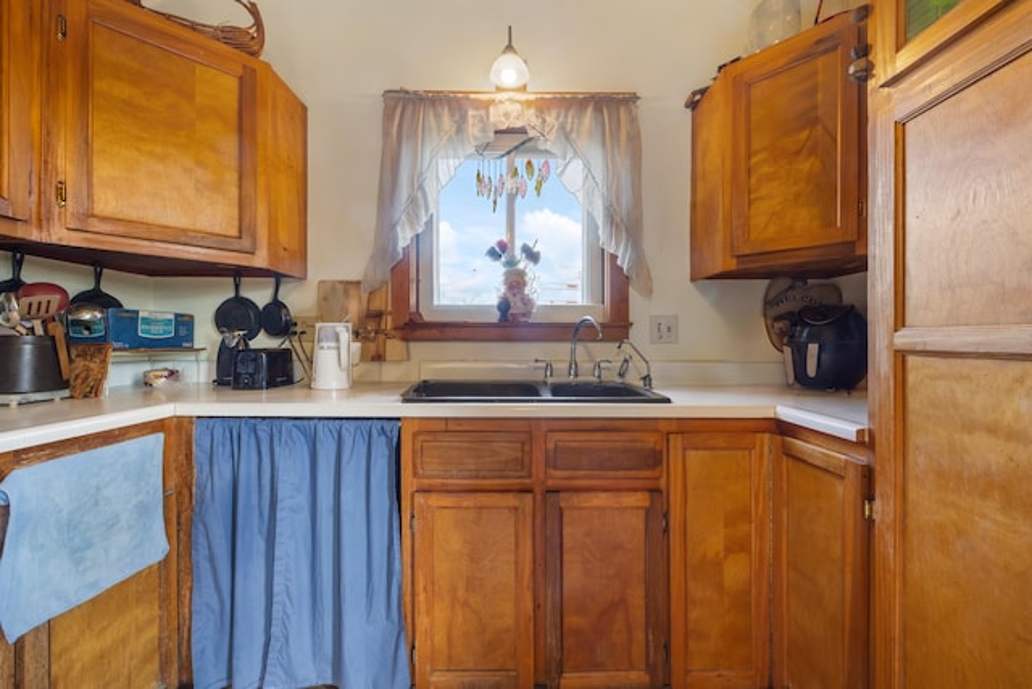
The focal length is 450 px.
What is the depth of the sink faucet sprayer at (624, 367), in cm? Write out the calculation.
Edge pixels: (622, 339), (651, 390)
Real size ≈ 22.7 cm
Size in the image = √((651 − 622)² + (390 − 339)²) = 59 px
Distance = focal length × real size / size in the image = 450 × 22.7 / 59 = 173.1 cm
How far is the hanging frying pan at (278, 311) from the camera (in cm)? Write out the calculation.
Edge pixels: (274, 277), (290, 332)
Real size ≈ 23.4 cm
Size in the image = √((290 − 274)² + (332 − 277)²) = 57 px
Distance = focal length × real size / size in the image = 450 × 23.4 / 57 = 184.7 cm
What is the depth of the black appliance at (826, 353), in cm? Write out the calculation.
Edge pixels: (824, 304), (824, 390)
Real size ≈ 29.1 cm
Size in the image = 390 − 304 = 86 px
Distance = focal length × real size / size in the image = 450 × 29.1 / 86 = 152.3 cm
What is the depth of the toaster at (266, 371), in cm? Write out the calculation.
Edge pixels: (232, 368), (294, 369)
Real size ≈ 22.0 cm
Size in the image = √((294 − 232)² + (369 − 368)²) = 62 px
Distance = focal length × real size / size in the image = 450 × 22.0 / 62 = 159.7 cm
